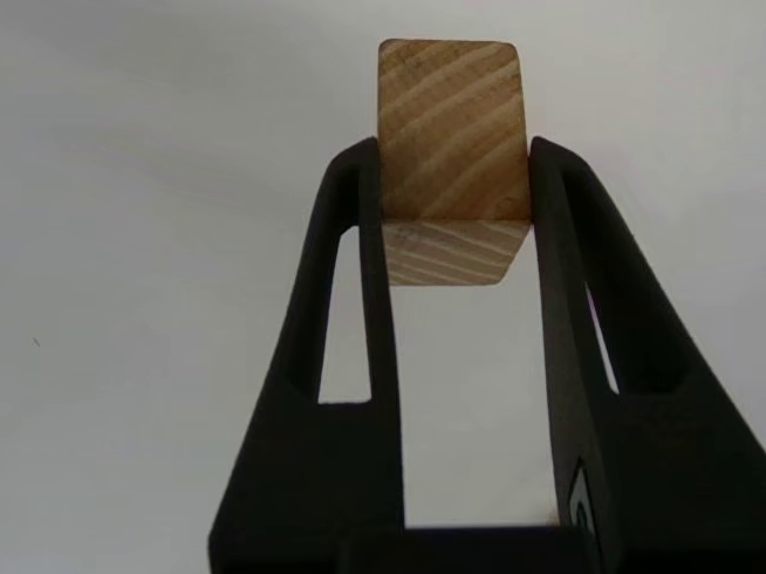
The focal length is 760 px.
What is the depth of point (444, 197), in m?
0.123
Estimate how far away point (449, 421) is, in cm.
33.6
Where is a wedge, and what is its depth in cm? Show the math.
Position in the image: (451, 136)
Edge pixels: (381, 165), (527, 159)
Size in pixels = √((527 - 381)² + (165 - 159)²) = 146 px
Actual size ≈ 2.4 cm
Distance = focal length · actual size / size in pixels = 760 · 2.4 / 146 = 12.5 cm
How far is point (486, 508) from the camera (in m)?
0.356
